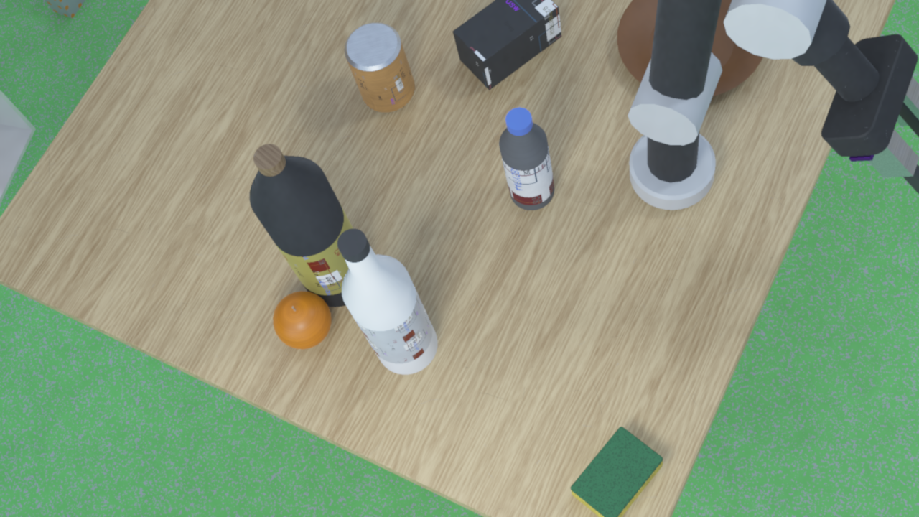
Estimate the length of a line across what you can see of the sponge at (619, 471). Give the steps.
Real span ≈ 9.4 cm
Edges: (590, 508), (643, 443)
Span in the image = √((643 - 590)² + (508 - 443)²) = 84 px
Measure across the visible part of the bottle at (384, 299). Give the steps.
Real span ≈ 7.2 cm
Edges: (354, 317), (412, 283)
Span in the image = √((412 - 354)² + (317 - 283)²) = 67 px
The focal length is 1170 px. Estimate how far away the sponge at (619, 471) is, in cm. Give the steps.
Distance = focal length · real span / span in the image = 1170 · 9.4 / 84 = 130.9 cm
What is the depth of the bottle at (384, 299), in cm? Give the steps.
Distance = focal length · real span / span in the image = 1170 · 7.2 / 67 = 125.7 cm
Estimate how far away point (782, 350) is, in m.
2.113
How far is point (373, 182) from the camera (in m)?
1.542
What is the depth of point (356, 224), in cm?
152.0
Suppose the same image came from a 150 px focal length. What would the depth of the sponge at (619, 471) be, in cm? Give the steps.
Distance = focal length · real span / span in the image = 150 · 9.4 / 84 = 16.8 cm
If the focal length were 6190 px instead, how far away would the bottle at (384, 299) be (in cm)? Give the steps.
Distance = focal length · real span / span in the image = 6190 · 7.2 / 67 = 665.2 cm
